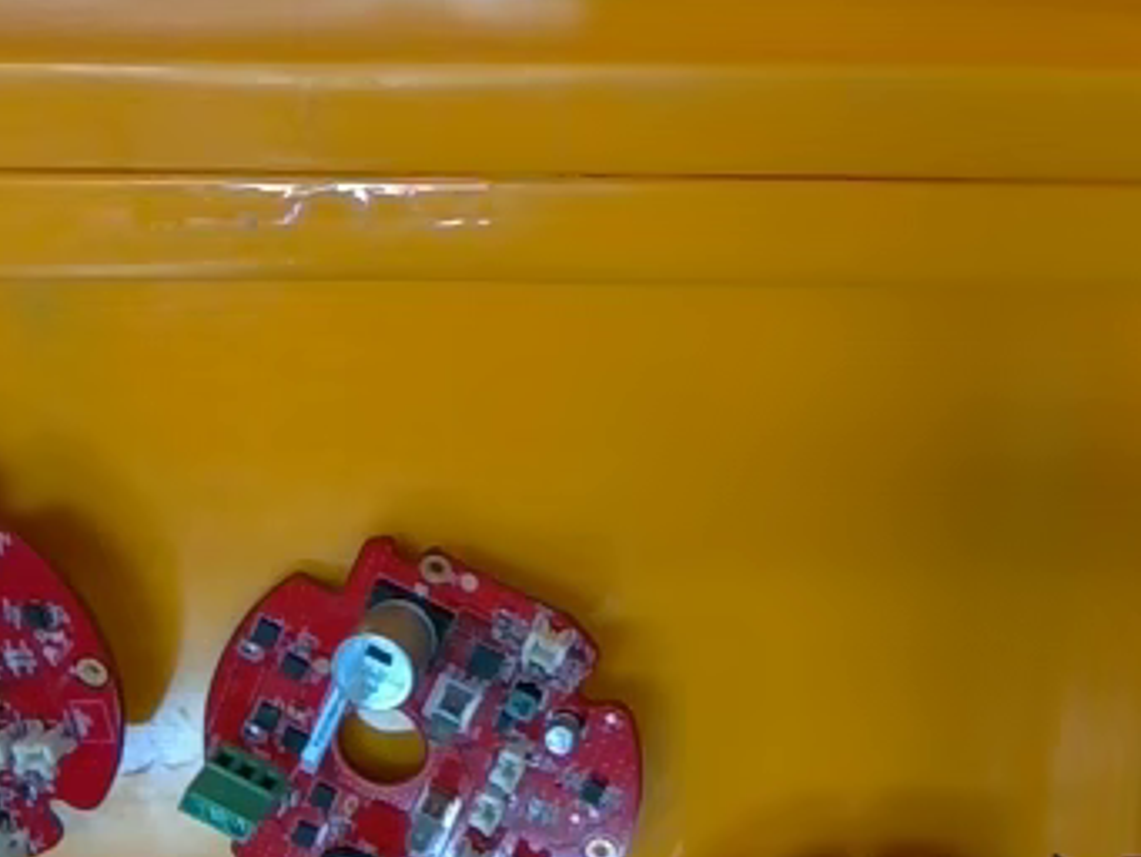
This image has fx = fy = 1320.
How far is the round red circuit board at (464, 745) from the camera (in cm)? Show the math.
Actual span ~ 9.0 cm
Edges: (213, 689), (641, 785)
Span in the image = sqrt((641 - 213)**2 + (785 - 689)**2) = 439 px
Depth = focal length * actual span / span in the image = 1320 * 9.0 / 439 = 27.1 cm
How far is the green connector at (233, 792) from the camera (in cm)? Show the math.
Actual span ~ 1.6 cm
Edges: (199, 773), (269, 812)
Span in the image = sqrt((269 - 199)**2 + (812 - 773)**2) = 80 px
Depth = focal length * actual span / span in the image = 1320 * 1.6 / 80 = 26.4 cm
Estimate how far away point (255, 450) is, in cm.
25.4
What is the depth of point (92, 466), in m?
0.254
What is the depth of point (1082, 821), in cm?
29.3
